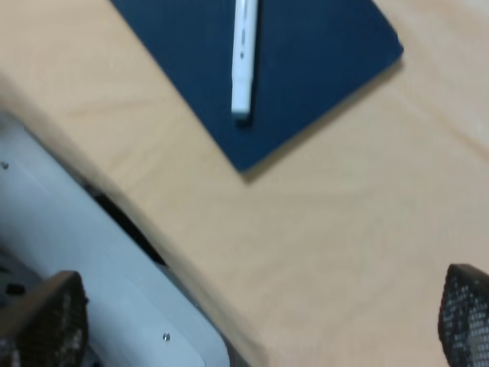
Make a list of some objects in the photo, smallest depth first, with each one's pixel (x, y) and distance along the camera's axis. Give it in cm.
1. white pen: [246, 11]; 33.7 cm
2. dark blue notebook: [312, 54]; 34.6 cm

